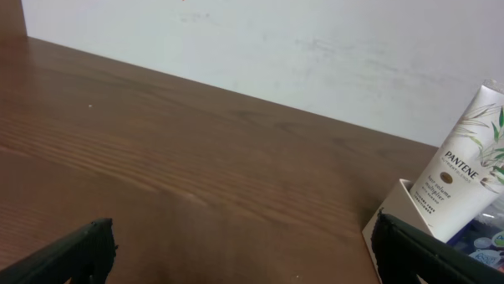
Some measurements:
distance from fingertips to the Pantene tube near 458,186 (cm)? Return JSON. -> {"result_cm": 23.1}
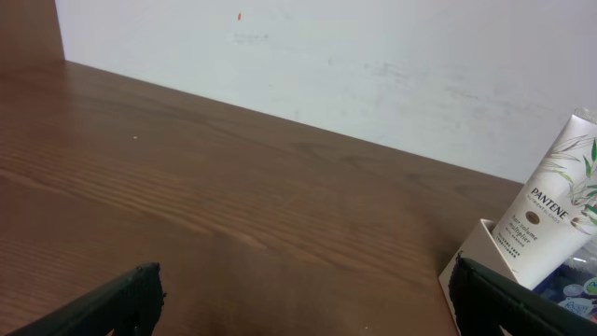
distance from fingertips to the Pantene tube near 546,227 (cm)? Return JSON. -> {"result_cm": 23.1}
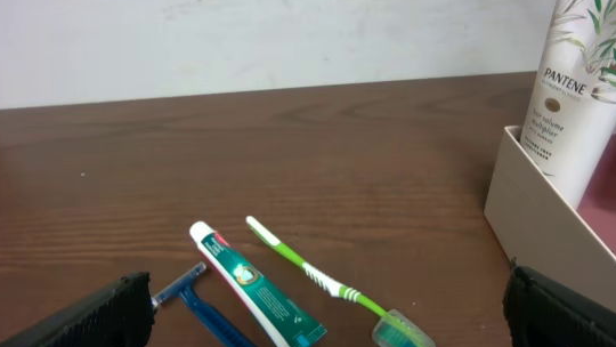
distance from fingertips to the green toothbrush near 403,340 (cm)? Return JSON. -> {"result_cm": 17.2}
